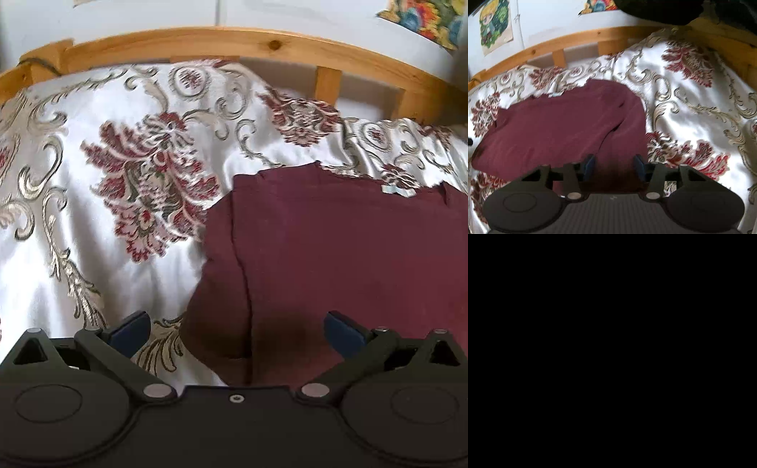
Q1. Estimate how far from the lens point (657, 39) is. (in cm) Format: JSON
A1. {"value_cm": 33.2}

Q2. Where along the depth axis is point (503, 115), counting from the camera? (in cm) Format: JSON
A2. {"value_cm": 30.1}

Q3. What's the range from the camera to point (699, 51)? (in cm) Format: JSON
A3. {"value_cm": 27.6}

Q4. How much farther into the scene does point (597, 26) lie than point (714, 91)? (in cm) Format: JSON
A4. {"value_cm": 21.5}

Q5. Check whether the distance from the camera to point (531, 122) exceeds 60 centimetres. Format: JSON
A5. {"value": false}

Q6. How far is point (615, 91) from where the picture was taken? (in cm) Format: JSON
A6. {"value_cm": 27.9}

